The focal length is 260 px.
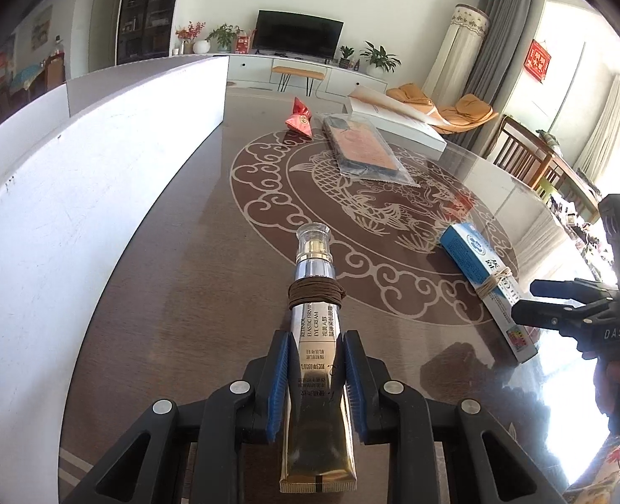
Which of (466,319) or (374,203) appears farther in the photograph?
(374,203)

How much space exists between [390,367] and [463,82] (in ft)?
9.89

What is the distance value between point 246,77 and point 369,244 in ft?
9.38

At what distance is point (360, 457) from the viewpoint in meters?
0.10

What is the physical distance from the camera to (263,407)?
0.07m

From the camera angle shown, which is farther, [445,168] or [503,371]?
[445,168]

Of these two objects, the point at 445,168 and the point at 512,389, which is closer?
the point at 512,389

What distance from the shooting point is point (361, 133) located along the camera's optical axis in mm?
347

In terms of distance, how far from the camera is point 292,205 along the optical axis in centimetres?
21.9

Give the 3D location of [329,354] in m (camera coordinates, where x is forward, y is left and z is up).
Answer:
(0.101, -0.008, -0.042)

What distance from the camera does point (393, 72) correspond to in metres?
2.22

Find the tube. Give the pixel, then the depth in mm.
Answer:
[318, 347], 103 mm

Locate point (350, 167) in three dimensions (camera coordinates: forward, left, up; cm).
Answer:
(27.5, -4.4, 9.4)

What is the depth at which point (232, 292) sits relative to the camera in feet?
0.50

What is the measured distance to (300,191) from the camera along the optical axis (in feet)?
0.77

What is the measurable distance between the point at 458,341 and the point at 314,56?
3.01 metres

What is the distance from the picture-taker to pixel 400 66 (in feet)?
7.12

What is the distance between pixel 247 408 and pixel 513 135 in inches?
104.18
